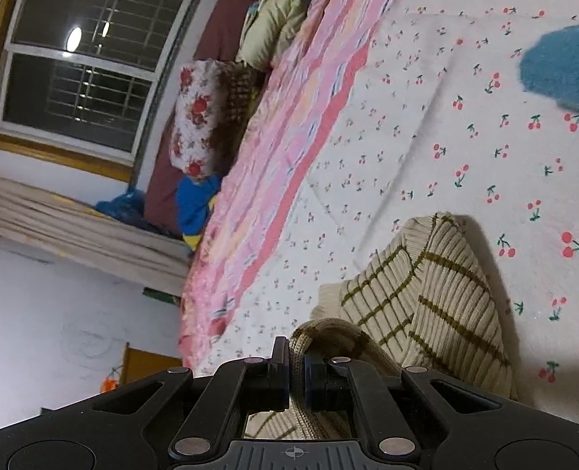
[request] Say the depth of the point at (560, 148). I need it in millimetres.
[reply] 154
[request] Does the point at (111, 63) appear closer to the camera than the point at (535, 326) in this picture?
[reply] No
[request] How far is the point at (535, 326) away from the point at (111, 63) (millimetres)?
[reply] 2467
